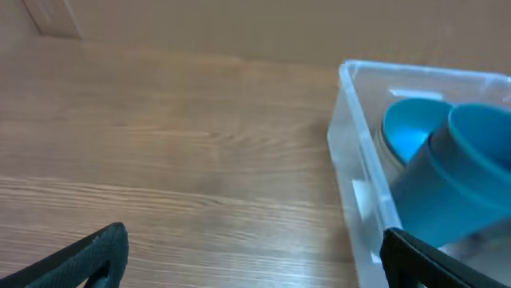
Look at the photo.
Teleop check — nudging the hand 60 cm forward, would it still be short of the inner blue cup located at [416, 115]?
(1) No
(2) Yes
1
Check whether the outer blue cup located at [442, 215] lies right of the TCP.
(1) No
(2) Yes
2
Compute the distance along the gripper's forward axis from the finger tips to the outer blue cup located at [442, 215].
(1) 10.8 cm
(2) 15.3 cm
1
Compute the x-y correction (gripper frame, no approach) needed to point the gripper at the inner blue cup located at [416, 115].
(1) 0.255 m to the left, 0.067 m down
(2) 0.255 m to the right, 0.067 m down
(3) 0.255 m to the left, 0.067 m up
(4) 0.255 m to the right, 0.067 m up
2
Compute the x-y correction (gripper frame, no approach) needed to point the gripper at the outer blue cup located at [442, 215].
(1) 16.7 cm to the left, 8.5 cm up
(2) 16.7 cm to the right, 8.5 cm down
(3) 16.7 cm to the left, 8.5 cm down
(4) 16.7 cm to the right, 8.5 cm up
2
